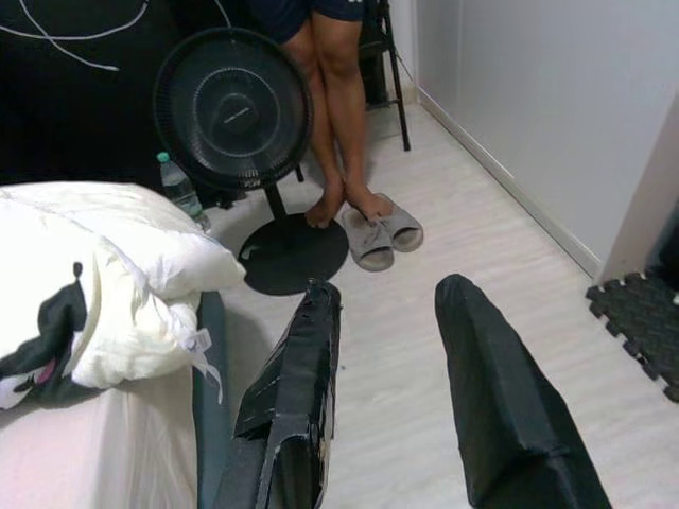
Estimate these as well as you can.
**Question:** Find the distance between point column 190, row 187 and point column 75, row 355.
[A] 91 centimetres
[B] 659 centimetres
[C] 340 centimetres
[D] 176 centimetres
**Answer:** A

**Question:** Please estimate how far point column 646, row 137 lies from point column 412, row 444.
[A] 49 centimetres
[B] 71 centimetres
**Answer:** B

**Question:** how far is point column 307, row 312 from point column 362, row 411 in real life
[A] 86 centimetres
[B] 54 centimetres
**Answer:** A

